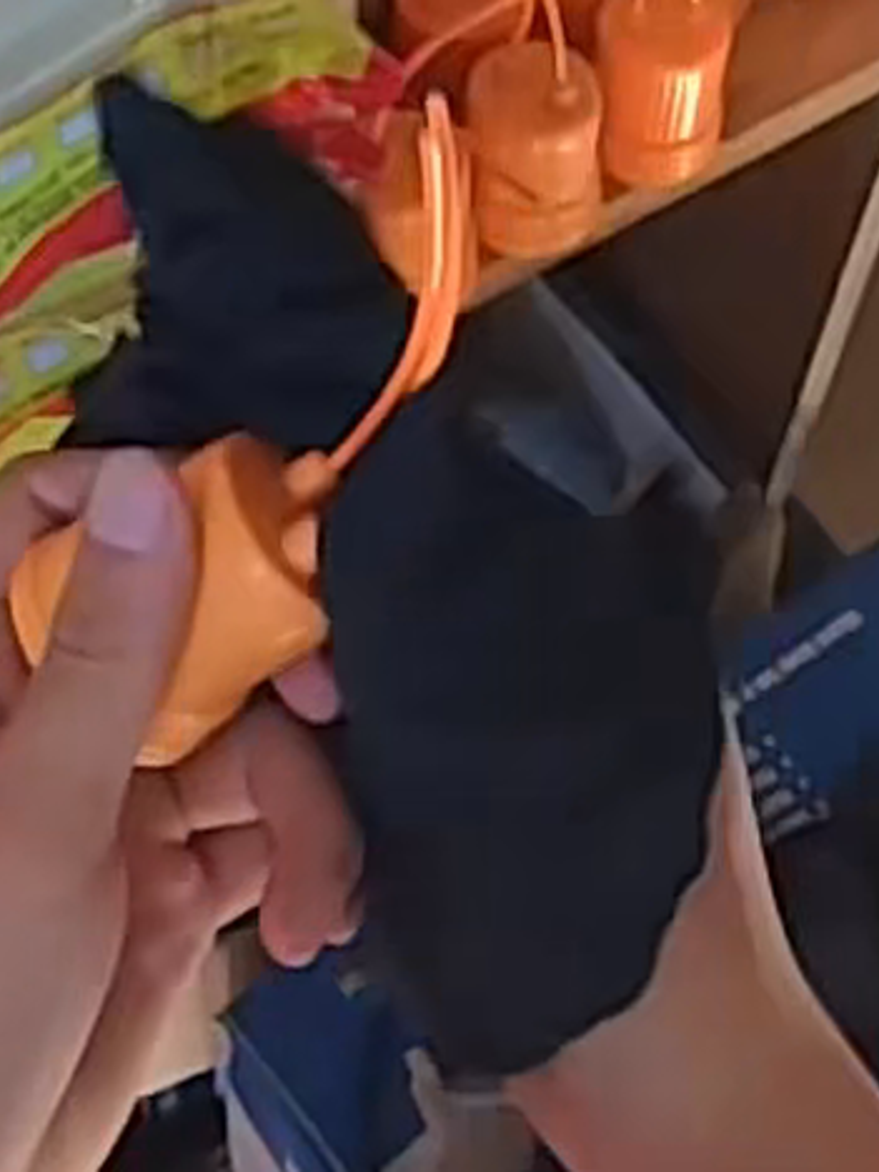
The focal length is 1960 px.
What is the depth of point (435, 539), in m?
0.305
